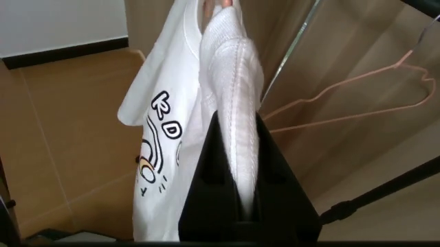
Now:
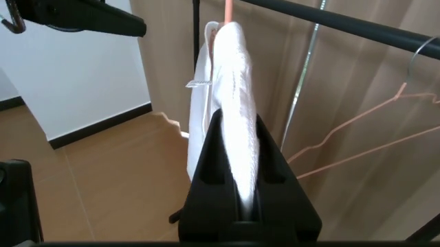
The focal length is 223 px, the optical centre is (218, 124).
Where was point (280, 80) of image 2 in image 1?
[276, 33]
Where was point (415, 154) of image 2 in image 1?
[384, 127]
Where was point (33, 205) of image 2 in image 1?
out of view
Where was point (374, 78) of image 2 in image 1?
[371, 46]
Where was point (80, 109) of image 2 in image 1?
[43, 28]
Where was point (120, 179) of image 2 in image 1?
[87, 114]
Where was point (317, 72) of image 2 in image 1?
[316, 30]
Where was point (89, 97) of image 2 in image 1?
[54, 15]
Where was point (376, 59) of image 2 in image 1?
[380, 26]
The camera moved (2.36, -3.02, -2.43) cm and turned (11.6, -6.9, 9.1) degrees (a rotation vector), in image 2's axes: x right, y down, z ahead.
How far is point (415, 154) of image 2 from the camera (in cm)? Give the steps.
Same point in image 1: (384, 127)
Lens distortion: small
Corrected for the turn = (384, 127) rotated by (-11.6, 6.9, -9.1) degrees = (434, 143)
Shift in x = 434 - 415 = 19 px
Pixels from centre = 434 - 218 = 216 px
Depth = (focal length × move right - pixels from centre × move ahead) / shift = (223 × 2.36 - 216 × (-2.43)) / 19 = (526.28 - (-524.88)) / 19 = 1051.16 / 19 = 55.3 cm
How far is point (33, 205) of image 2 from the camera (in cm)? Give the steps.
Same point in image 1: out of view, so can't triangulate
Depth by eye ≈ 41.4 cm
